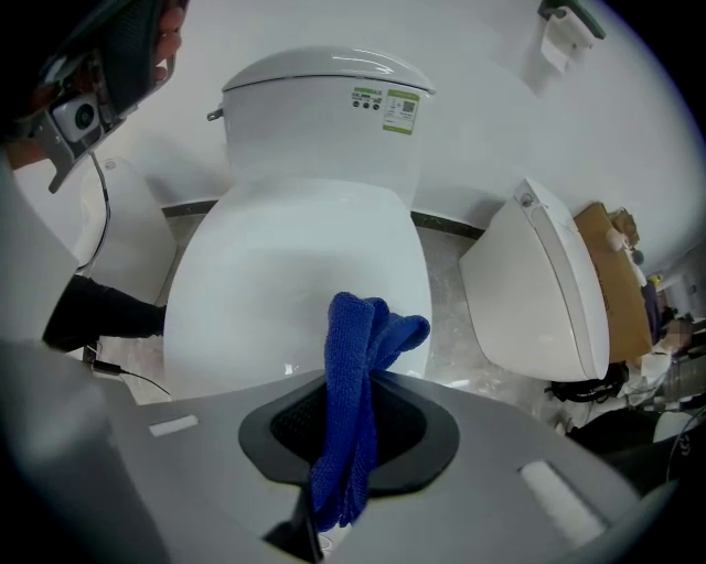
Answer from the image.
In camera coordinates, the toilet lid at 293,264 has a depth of 8 inches.
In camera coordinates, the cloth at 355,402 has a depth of 3 inches.
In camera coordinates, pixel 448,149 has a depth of 18 inches.
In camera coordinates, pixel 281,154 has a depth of 10 inches.
